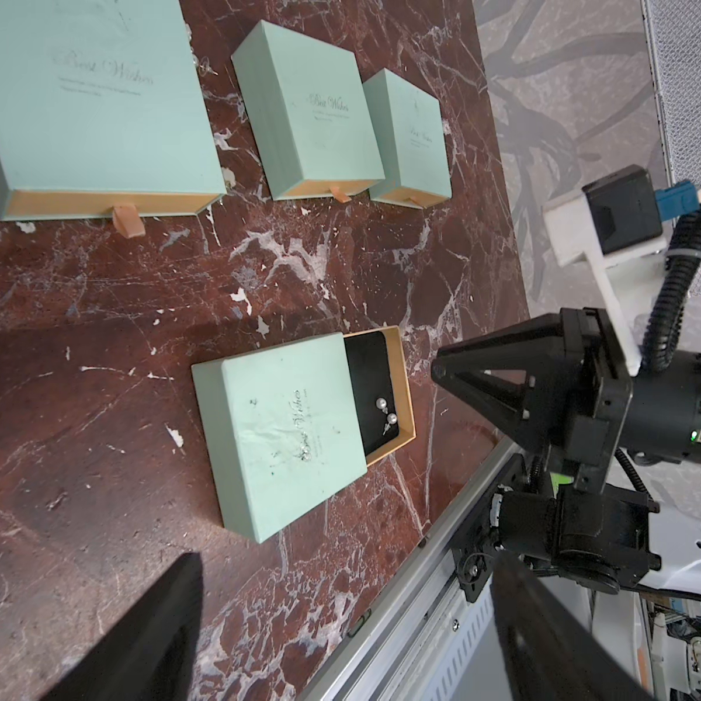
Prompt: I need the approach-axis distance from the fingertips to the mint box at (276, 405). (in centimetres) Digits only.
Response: 11.9

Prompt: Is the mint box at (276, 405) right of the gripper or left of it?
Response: left

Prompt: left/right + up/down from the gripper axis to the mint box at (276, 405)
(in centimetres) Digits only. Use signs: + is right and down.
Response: (-3.8, 3.6)

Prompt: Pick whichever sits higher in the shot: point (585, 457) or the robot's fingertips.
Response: point (585, 457)

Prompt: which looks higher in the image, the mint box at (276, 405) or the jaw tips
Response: the mint box at (276, 405)

